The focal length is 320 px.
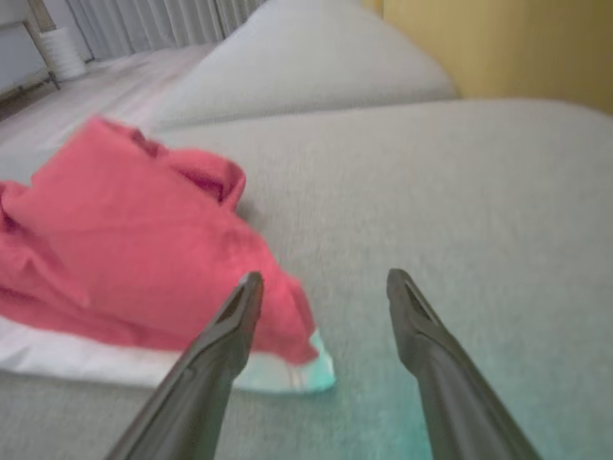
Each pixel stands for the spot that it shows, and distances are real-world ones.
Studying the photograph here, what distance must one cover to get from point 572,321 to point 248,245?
14.8cm

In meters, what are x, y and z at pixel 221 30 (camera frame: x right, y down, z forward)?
(-0.830, -1.940, 3.238)

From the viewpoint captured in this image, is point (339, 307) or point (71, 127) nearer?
point (339, 307)

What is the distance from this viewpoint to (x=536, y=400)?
11.0cm

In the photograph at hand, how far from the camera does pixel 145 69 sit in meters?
2.648

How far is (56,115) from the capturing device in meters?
1.983

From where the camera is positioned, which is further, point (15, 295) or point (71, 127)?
point (71, 127)

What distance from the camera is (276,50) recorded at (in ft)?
2.253

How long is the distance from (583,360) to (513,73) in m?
0.462

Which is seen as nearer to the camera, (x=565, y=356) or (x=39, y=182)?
(x=565, y=356)

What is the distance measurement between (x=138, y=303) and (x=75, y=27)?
4246 millimetres

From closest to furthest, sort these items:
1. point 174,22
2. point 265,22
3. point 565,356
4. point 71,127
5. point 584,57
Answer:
point 565,356 → point 584,57 → point 265,22 → point 71,127 → point 174,22

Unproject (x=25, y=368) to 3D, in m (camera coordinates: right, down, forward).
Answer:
(-0.135, 0.066, 0.146)

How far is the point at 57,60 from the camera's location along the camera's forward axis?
2636 millimetres

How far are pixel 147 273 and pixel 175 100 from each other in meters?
0.545

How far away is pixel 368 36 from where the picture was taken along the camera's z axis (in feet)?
2.428

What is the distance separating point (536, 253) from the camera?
0.162 metres

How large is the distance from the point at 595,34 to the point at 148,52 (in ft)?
12.655

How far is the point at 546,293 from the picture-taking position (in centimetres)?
14.3

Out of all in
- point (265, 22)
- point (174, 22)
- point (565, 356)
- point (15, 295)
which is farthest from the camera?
point (174, 22)

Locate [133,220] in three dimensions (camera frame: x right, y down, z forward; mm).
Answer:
(-73, -4, 136)

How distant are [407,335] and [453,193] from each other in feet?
0.506

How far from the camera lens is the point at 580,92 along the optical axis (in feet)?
1.403
